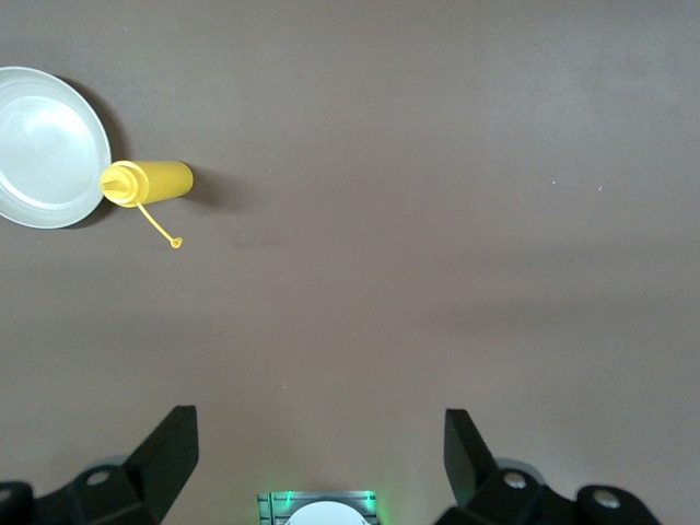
how far between the spot at (x=658, y=106) and the spot at (x=170, y=275)
[A] 147cm
[B] 70cm
[C] 33cm
[D] 16cm
=> B
how far between the spot at (x=606, y=41) and the spot at (x=295, y=105)
[A] 105cm
[B] 65cm
[C] 25cm
[D] 40cm
=> D
how far between the spot at (x=39, y=72) and the spot at (x=144, y=433)
[A] 53cm
[B] 97cm
[C] 16cm
[D] 29cm
=> A
